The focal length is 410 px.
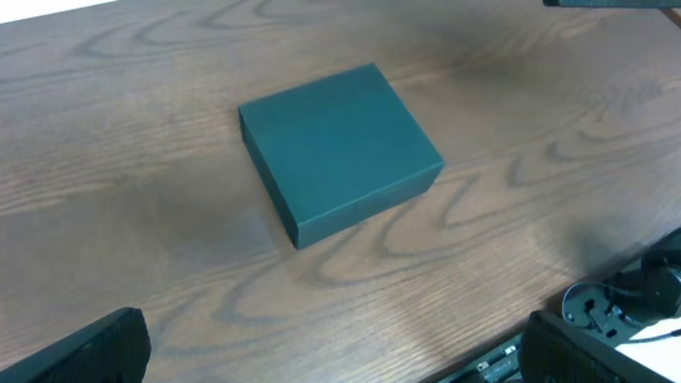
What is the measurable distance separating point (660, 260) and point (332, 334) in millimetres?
363

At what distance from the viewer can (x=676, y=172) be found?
2.163 ft

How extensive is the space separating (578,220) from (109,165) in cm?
66.3

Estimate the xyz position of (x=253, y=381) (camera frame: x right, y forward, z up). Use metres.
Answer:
(-0.096, 0.447, -0.209)

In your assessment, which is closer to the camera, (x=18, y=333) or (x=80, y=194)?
(x=18, y=333)

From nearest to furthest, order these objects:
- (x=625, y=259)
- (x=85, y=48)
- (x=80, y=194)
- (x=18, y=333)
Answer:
(x=18, y=333) < (x=80, y=194) < (x=625, y=259) < (x=85, y=48)

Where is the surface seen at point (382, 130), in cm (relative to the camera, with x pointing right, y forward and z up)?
(5.3, 51.6, 7.7)

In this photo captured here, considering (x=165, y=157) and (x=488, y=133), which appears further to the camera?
(x=488, y=133)

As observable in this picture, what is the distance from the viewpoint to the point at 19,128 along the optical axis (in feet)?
1.79

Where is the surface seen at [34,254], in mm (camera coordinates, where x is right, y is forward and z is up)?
(-366, 473, -76)

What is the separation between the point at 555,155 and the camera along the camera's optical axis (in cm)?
64.2

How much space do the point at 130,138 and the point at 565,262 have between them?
625 millimetres

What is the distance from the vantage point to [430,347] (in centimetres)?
48.8

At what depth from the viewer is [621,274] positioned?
0.52m

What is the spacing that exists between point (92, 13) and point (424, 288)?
0.68 meters

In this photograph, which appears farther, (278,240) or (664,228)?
(664,228)

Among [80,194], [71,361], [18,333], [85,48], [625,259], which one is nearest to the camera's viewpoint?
[71,361]

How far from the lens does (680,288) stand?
1.368 feet

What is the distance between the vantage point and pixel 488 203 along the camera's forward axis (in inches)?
23.11

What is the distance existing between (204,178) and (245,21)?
30.7 cm

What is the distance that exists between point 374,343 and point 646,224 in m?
0.45

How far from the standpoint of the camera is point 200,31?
664 millimetres

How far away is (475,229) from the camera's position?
565 millimetres
